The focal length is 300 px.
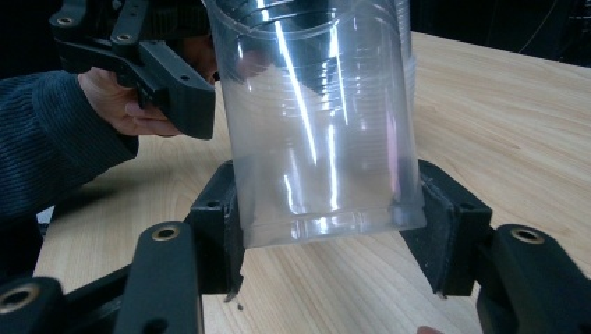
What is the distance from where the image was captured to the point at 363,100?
7.8cm

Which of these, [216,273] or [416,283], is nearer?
[216,273]

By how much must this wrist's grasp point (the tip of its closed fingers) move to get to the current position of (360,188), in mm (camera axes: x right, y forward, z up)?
(8, -33, 1)

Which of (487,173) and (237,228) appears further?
(487,173)

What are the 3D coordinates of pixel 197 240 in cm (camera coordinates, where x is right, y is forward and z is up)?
(-2.5, 7.9, -1.9)

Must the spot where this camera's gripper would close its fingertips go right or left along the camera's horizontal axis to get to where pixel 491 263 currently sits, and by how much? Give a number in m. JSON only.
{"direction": "right", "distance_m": 0.038}

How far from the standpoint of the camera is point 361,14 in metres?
0.076

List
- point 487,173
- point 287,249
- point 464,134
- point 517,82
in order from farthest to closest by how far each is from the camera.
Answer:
1. point 517,82
2. point 464,134
3. point 487,173
4. point 287,249

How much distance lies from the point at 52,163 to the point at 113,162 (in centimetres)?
4.4

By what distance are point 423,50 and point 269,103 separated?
484mm

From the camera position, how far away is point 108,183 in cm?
32.7

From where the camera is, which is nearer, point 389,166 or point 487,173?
point 389,166

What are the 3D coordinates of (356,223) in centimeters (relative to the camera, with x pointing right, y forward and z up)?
(1.6, 7.8, -1.5)

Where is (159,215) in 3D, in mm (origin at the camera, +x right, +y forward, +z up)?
(-123, 273, -44)

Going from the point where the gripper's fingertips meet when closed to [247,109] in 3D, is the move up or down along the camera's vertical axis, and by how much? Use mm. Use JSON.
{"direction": "up", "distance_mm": 22}

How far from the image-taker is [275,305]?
188mm

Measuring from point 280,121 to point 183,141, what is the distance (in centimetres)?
32.1

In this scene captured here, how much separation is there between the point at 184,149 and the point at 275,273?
8.37 inches

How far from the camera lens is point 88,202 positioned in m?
0.303

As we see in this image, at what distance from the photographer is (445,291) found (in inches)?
3.28

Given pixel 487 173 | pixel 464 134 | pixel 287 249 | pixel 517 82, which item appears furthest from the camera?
pixel 517 82

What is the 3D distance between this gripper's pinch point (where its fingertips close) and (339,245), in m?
0.118

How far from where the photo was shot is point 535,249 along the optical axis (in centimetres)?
6.6

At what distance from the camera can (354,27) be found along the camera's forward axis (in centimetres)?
7.6

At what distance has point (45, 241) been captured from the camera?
26.7 cm

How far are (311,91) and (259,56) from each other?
1.6 centimetres

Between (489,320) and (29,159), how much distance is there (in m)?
0.310
